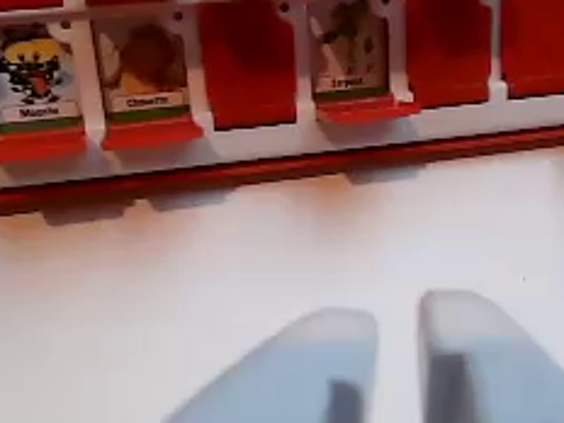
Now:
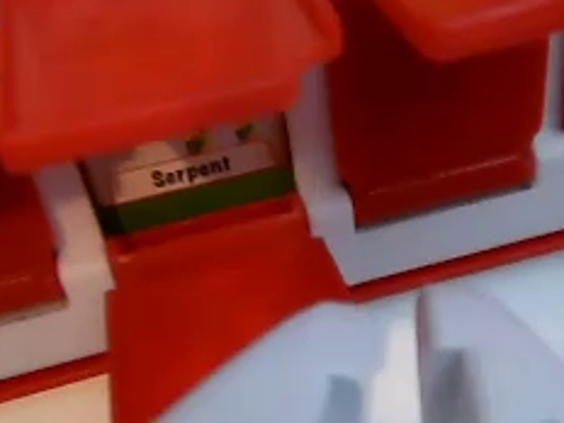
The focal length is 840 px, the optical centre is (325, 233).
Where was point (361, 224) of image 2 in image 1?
[415, 107]
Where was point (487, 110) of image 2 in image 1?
[468, 61]
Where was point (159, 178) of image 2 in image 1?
[334, 81]
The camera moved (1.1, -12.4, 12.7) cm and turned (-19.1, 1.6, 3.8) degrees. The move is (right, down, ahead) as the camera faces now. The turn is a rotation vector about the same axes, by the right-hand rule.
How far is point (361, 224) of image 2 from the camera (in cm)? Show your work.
Same point in image 1: (415, 107)
Lens distortion: small
Without the rotation = (415, 107) rotated by (19.1, -1.6, -3.8) degrees = (381, -212)
Parallax in y = -212 - 224 = -436 px
Pixels from centre = -212 - 233 = -445 px
Depth = (focal length * move down - pixels from centre * move ahead) / parallax = (840 * (-12.4) - (-445) * 12.7) / (-436) = (-10416 - (-5651.5)) / (-436) = -4764.5 / (-436) = 10.9 cm
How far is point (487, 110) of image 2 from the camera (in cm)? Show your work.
Same point in image 1: (468, 61)
Lens distortion: small
Without the rotation = (468, 61) rotated by (19.1, -1.6, -3.8) degrees = (439, -274)
Parallax in y = -274 - 110 = -384 px
Pixels from centre = -274 - 233 = -507 px
Depth = (focal length * move down - pixels from centre * move ahead) / parallax = (840 * (-12.4) - (-507) * 12.7) / (-384) = (-10416 - (-6438.9)) / (-384) = -3977.1 / (-384) = 10.4 cm
